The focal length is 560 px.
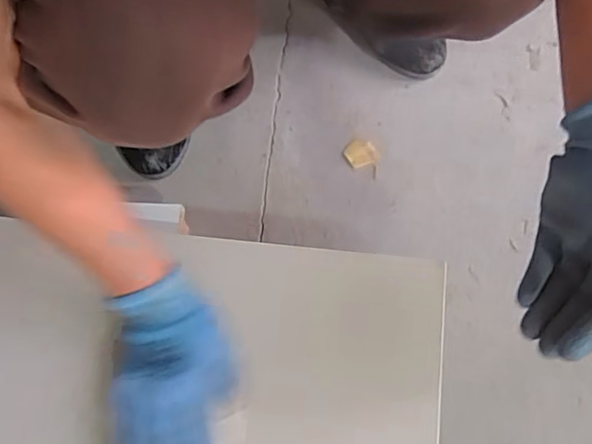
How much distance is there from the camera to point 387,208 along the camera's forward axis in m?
0.67

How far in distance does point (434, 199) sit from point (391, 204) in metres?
0.05

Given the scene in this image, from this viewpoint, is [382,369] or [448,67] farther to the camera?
[448,67]

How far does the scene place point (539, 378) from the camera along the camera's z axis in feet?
1.93

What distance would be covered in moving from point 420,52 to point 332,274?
1.103 ft

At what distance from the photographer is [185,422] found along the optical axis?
0.46m

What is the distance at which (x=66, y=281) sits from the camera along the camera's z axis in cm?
62.3

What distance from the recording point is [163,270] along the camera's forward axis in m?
0.47

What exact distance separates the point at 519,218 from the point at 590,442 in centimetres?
24.5

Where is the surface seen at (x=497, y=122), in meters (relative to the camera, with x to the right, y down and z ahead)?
(0.251, -0.124, 0.697)

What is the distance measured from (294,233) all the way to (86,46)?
1.242 feet

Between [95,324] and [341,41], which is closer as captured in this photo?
[95,324]

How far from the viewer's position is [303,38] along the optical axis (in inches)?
29.18

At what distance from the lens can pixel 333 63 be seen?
2.406ft

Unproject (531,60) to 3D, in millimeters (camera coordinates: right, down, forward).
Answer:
(304, -209, 723)

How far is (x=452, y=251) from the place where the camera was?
25.38 inches

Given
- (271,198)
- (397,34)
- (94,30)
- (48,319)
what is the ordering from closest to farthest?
(94,30) < (397,34) < (48,319) < (271,198)

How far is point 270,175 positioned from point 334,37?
20.9 cm

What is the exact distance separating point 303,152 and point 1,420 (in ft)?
1.45

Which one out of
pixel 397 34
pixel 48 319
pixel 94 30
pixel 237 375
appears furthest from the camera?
pixel 48 319

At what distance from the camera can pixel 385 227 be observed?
0.66 meters

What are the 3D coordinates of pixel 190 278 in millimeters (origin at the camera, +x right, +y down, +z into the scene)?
(-90, 48, 473)
